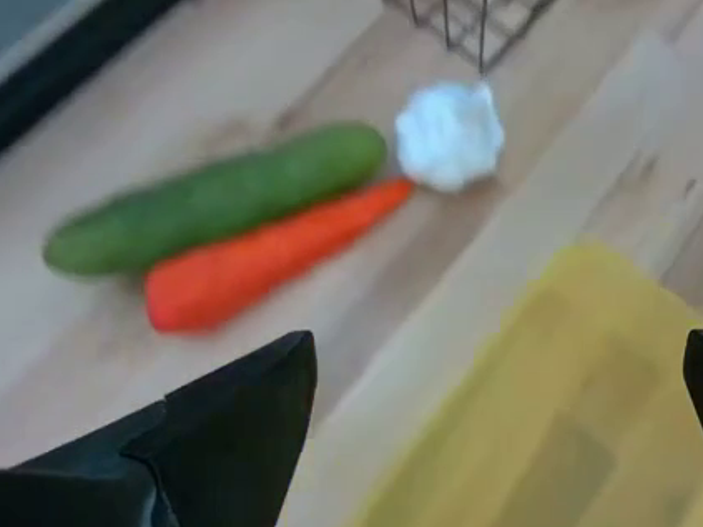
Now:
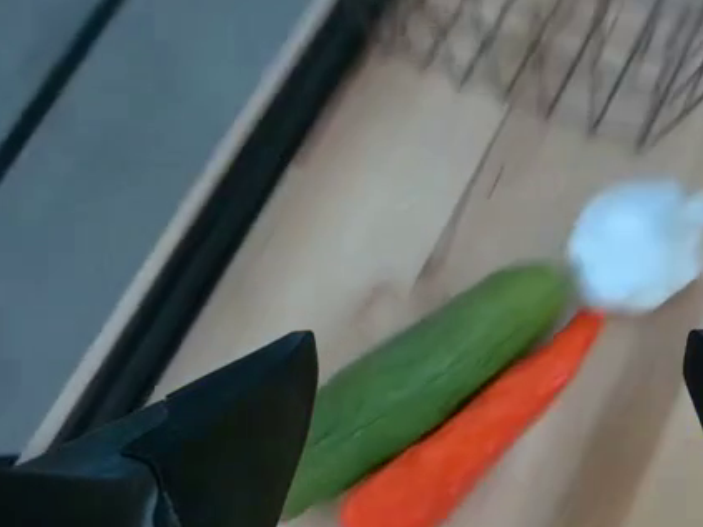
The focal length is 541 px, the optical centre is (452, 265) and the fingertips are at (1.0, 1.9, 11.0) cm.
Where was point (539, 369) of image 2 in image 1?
[347, 210]
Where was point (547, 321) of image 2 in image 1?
[364, 174]
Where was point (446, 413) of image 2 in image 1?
[258, 222]
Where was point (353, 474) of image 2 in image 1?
[158, 251]
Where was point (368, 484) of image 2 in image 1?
[173, 264]
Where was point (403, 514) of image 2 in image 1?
[203, 296]
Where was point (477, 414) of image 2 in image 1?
[285, 231]
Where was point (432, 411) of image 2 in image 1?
[247, 218]
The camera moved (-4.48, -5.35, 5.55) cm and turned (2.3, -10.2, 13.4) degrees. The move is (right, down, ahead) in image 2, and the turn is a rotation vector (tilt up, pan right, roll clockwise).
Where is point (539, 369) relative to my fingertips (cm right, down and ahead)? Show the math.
In image 1: (347, 210)
Lens distortion: small
Without the rotation = (347, 210) rotated by (-2.3, 10.2, -13.4) degrees = (437, 247)
Parallax in y = 247 − 369 = -122 px
Pixels from centre = 247 − 265 = -18 px
Depth = (focal length × move down − pixels from centre × move ahead) ÷ parallax = (541 × (-5.35) − (-18) × 5.55) ÷ (-122) = (-2894.35 − (-99.9)) ÷ (-122) = -2794.45 ÷ (-122) = 22.9 cm
Right of the camera = (x − centre x) × depth ÷ focal length = (539 − 452) × 22.9 ÷ 541 = 3.7 cm
Down from the camera = (y − centre y) × depth ÷ focal length = (369 − 265) × 22.9 ÷ 541 = 4.4 cm
From the fingertips = (right, down, depth) − fingertips = (3.7, 4.4, 22.9) − (1.0, 1.9, 11.0) = (2.7, 2.5, 11.9) cm
Between the fingers? no
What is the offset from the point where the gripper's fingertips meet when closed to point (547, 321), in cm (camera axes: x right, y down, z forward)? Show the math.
In image 1: (364, 174)
Lens distortion: small
Without the rotation = (364, 174) rotated by (-2.3, 10.2, -13.4) degrees = (445, 209)
Parallax in y = 209 − 321 = -112 px
Pixels from centre = 209 − 265 = -56 px
Depth = (focal length × move down − pixels from centre × move ahead) ÷ parallax = (541 × (-5.35) − (-56) × 5.55) ÷ (-112) = (-2894.35 − (-310.8)) ÷ (-112) = -2583.55 ÷ (-112) = 23.1 cm
Right of the camera = (x − centre x) × depth ÷ focal length = (547 − 452) × 23.1 ÷ 541 = 4.1 cm
Down from the camera = (y − centre y) × depth ÷ focal length = (321 − 265) × 23.1 ÷ 541 = 2.4 cm
From the fingertips = (right, down, depth) − fingertips = (4.1, 2.4, 23.1) − (1.0, 1.9, 11.0) = (3.1, 0.5, 12.1) cm
Between the fingers? no
